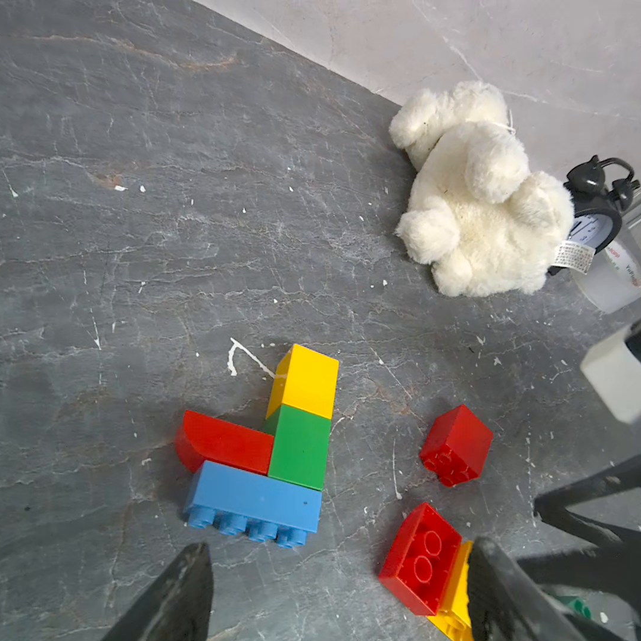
Question: Is the plush toy lost if only the right half of the frame is kept?
Answer: no

Question: If the robot shifts sideways to the camera's left, does it go toward or away from the plush toy?
Answer: away from

Question: Suppose the gripper picks items starting from the bottom of the frame and working up. Which of the plush toy or the green brick located at [299, 430] does it pick first?
Answer: the green brick

Question: With y measured downward from the top of the image, whose center has the higher y number, the plush toy or the green brick located at [299, 430]?
Answer: the green brick

Question: If depth is the z coordinate along the optical axis, pointing away from the lens, is the depth of the green brick located at [299, 430] lower than that of the plush toy?
Answer: yes

